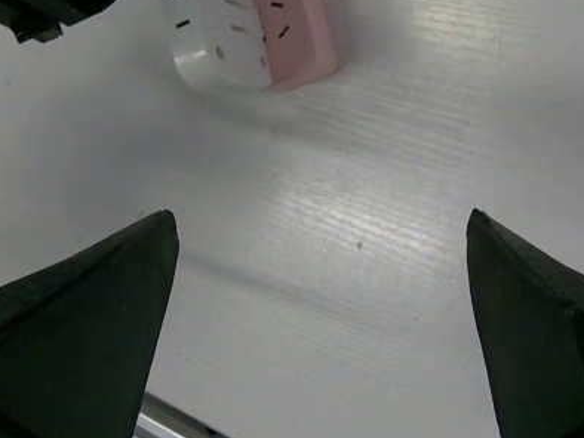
Relative to the gripper, which way, left or right in the camera view, is the white adapter's sideways misalignment?

Left

Answer true or false: in the wrist camera view, the gripper is to the right of the white adapter.

True

